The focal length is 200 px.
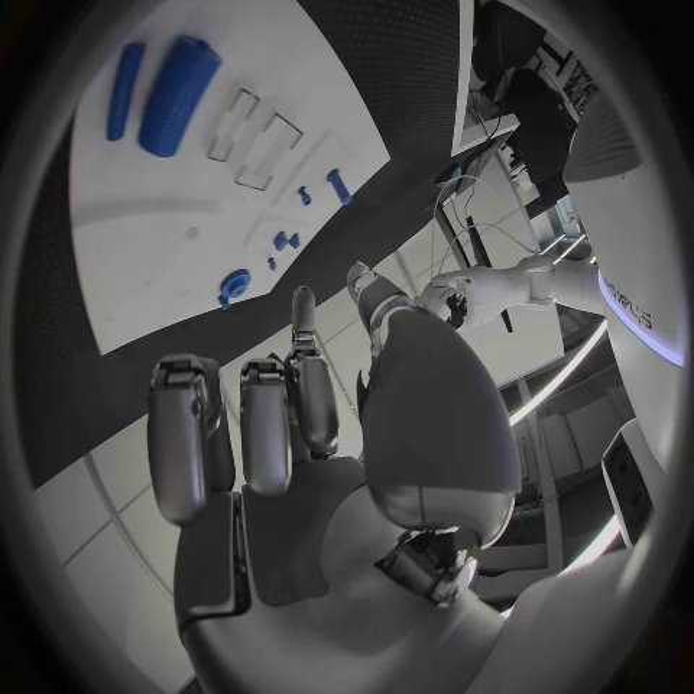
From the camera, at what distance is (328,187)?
263mm

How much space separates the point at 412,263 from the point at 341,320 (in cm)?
61.8

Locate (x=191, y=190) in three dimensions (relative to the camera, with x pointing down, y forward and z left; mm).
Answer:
(-120, 128, 144)

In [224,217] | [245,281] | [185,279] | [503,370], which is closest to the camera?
[224,217]

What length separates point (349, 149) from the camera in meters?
0.216

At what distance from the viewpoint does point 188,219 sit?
149 millimetres

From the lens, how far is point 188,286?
23.5 cm

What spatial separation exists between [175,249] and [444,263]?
1.393 m

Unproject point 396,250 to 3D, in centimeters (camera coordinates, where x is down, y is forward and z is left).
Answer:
(-56.3, 132.9, -40.2)

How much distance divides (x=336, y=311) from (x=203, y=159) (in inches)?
50.59

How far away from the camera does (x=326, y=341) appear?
56.84 inches

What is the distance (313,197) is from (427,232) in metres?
1.224

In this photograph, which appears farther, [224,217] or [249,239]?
[249,239]

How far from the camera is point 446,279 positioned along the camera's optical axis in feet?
1.173

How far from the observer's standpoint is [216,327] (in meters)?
0.439

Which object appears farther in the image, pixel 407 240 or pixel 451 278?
pixel 407 240

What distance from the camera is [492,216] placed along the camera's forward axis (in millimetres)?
916

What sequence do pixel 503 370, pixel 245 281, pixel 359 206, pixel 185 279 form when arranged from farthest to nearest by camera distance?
pixel 503 370, pixel 359 206, pixel 245 281, pixel 185 279

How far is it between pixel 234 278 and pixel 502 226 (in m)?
1.440

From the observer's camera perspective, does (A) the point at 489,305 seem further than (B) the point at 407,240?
No

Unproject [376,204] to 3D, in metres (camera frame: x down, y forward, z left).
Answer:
(-0.294, 0.446, -0.089)

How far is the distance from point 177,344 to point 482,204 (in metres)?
1.586

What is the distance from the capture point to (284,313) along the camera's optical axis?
2.658ft
